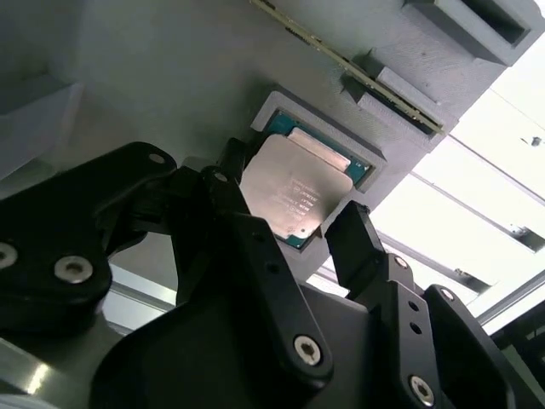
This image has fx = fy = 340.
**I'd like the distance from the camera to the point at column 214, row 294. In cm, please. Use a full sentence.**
Looking through the camera, the point at column 214, row 294 is about 7.8 centimetres away.

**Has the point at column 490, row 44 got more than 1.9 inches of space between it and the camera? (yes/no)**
yes

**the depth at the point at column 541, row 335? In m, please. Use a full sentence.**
Relative to the camera, the point at column 541, row 335 sits at a depth of 1.196 metres.

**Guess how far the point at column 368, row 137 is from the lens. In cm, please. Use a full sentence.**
The distance from the camera to the point at column 368, row 137 is 14.7 centimetres.

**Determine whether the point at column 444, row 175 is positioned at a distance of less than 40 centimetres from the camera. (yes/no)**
yes

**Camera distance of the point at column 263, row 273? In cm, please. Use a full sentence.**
Along the camera's viewing axis, the point at column 263, row 273 is 7.5 centimetres out.

